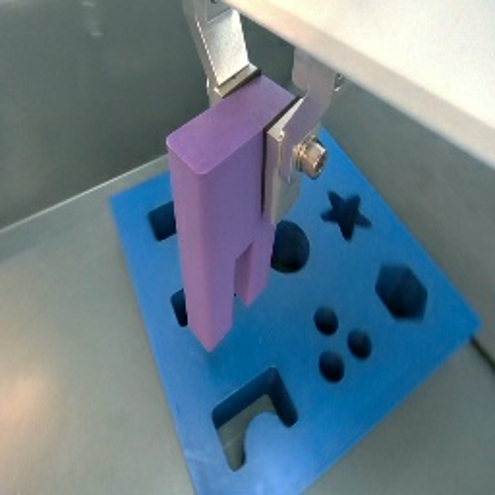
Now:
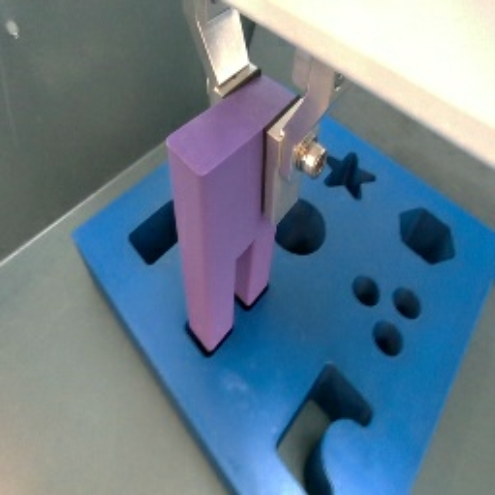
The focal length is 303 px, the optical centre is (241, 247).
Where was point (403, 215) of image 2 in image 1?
[385, 267]
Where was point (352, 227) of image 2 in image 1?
[333, 262]
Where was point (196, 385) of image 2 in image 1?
[167, 344]
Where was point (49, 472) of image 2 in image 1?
[63, 368]
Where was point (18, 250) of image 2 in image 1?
[74, 197]
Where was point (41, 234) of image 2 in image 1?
[93, 190]
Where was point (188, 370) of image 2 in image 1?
[165, 330]
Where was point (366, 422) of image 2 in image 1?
[290, 424]
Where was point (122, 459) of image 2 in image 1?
[113, 380]
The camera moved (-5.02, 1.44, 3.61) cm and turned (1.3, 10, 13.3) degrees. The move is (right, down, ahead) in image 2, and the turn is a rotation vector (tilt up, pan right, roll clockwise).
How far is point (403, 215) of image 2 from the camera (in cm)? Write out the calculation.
Match in image 1: (385, 267)
Lens distortion: small, but non-square pixels can throw off triangulation
Depth by eye ≈ 23.8 cm
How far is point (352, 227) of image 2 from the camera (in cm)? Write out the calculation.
Match in image 1: (333, 262)
Lens distortion: small
With the camera's turn undone = (333, 262) rotated by (-1.3, -10, -13.3) degrees = (280, 253)
Disparity in x = 280 - 352 = -72 px
Pixels from centre = 280 - 241 = 39 px
Depth = (focal length * move right - pixels from centre * move ahead) / disparity = (303 * (-5.02) - 39 * 3.61) / (-72) = (-1521.06 - 140.79) / (-72) = -1661.85 / (-72) = 23.1 cm
